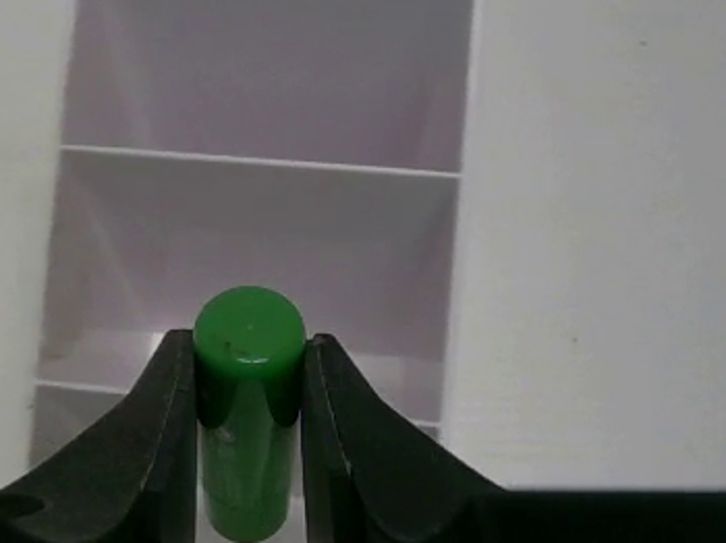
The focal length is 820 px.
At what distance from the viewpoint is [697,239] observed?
0.312m

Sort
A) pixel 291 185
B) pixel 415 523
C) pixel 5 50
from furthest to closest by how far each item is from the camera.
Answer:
1. pixel 5 50
2. pixel 291 185
3. pixel 415 523

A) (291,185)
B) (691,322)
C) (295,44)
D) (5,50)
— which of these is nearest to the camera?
(291,185)

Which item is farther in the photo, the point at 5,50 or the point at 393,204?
the point at 5,50

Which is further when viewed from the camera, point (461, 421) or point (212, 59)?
point (461, 421)

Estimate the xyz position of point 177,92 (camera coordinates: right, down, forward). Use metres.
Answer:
(-0.052, -0.050, 0.224)

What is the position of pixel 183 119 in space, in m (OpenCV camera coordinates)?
(-0.053, -0.045, 0.233)

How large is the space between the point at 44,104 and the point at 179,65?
0.459 feet

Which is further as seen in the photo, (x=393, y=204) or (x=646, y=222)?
(x=646, y=222)

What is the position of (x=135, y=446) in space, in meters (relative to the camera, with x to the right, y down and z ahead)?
(-0.026, 0.020, 0.093)

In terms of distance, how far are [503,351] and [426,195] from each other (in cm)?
11.5

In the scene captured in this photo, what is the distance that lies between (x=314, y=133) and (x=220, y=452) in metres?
0.119

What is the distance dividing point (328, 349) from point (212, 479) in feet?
0.124

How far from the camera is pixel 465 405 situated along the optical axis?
0.278 m

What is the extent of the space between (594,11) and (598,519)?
0.361 metres

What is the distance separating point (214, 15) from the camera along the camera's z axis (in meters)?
0.202

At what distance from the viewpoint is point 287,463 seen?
0.502 ft

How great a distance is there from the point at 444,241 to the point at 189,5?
0.284ft

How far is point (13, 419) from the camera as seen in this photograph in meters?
0.266

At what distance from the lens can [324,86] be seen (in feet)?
0.725

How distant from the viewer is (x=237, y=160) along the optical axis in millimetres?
182

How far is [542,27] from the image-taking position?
14.03 inches

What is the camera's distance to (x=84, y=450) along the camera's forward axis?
9.0 centimetres
